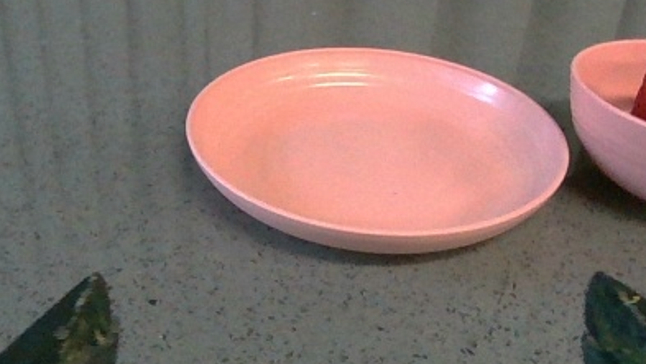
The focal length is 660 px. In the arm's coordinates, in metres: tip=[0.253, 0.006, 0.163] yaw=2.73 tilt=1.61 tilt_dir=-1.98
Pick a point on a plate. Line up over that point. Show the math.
Plate: pixel (375, 144)
Spot straight below the gripper: below the image
Offset right in the image ≈ 0.051 m
Offset up in the image ≈ 0.249 m
Image right, in the arm's axes = (cos(yaw), sin(yaw)) = (cos(2.73), sin(2.73)) = (-0.916, 0.400)
Image up, in the arm's axes = (-sin(yaw), cos(yaw)) = (-0.400, -0.916)
Move = offset right * image right + offset up * image up = 0.051 * (-0.916, 0.400) + 0.249 * (-0.400, -0.916) = (-0.146, -0.208) m
New position = tip + move = (0.253, 0.006) + (-0.146, -0.208) = (0.107, -0.202) m
Length of the move = sqrt((-0.146)^2 + (-0.208)^2) = 0.254 m
Lined up to begin with (within 0.02 m)? 0.254 >= 0.02, so no
